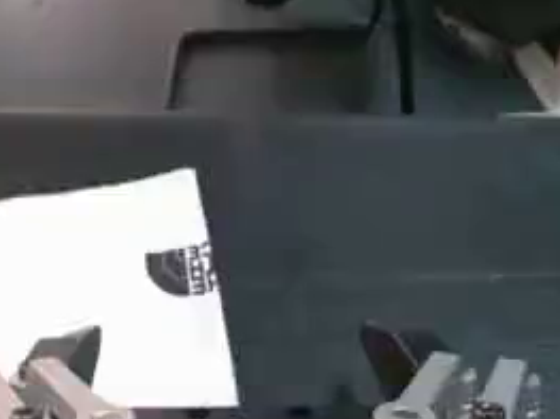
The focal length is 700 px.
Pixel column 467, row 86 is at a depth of 5.9 ft.
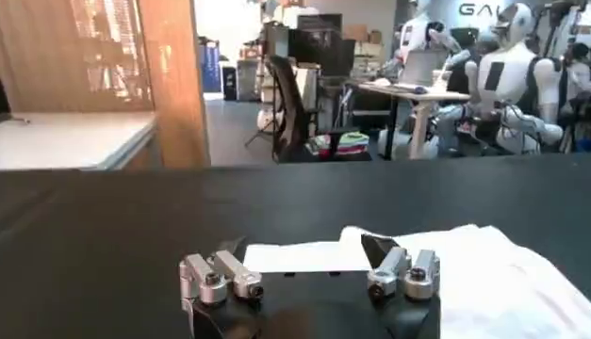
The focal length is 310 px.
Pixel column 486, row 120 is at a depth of 5.2 ft.
